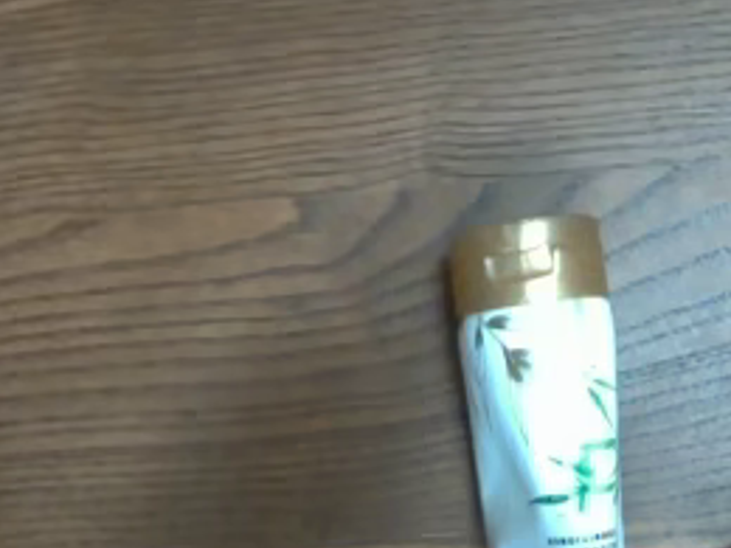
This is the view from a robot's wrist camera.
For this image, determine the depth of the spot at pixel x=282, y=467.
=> 31.8 centimeters
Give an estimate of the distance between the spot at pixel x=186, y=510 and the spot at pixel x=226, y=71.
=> 15.6 centimeters
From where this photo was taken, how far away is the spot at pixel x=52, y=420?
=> 33.6 centimeters
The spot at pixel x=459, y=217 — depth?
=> 31.7 centimeters
